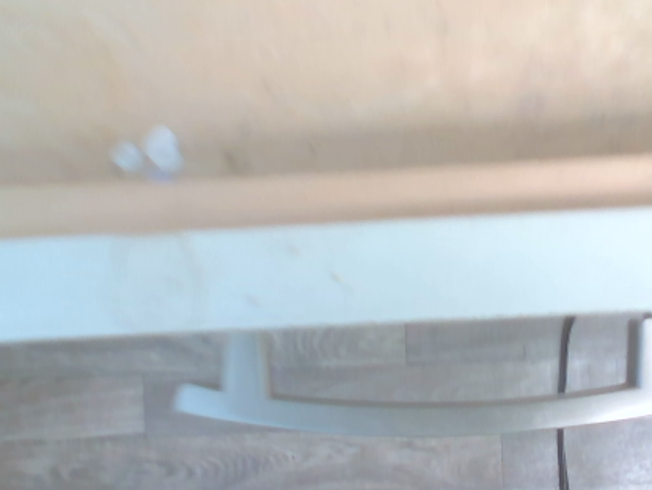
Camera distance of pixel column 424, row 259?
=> ~17.8 cm
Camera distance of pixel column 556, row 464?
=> ~96.0 cm
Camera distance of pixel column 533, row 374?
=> ~96.0 cm
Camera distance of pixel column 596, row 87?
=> ~28.6 cm
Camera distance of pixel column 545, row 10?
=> ~28.9 cm
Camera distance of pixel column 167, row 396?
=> ~98.8 cm
